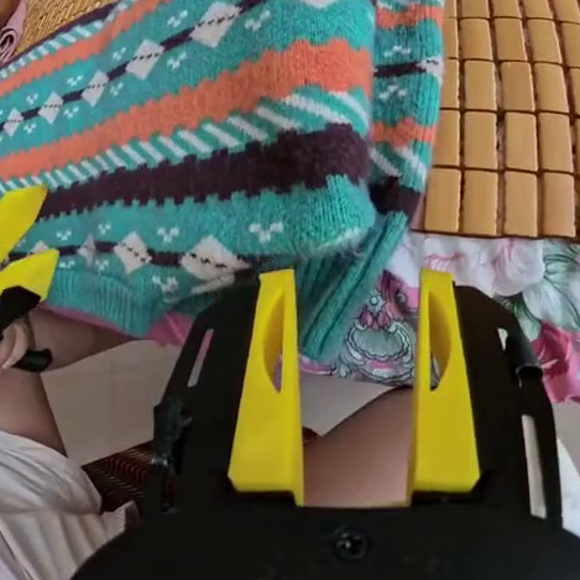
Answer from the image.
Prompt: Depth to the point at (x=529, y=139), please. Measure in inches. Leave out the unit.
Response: 6.2

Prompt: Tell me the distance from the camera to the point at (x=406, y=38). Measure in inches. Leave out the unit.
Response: 6.4

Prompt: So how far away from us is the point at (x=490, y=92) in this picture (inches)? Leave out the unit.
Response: 6.5

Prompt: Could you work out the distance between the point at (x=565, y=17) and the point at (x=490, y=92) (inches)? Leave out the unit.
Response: 3.7

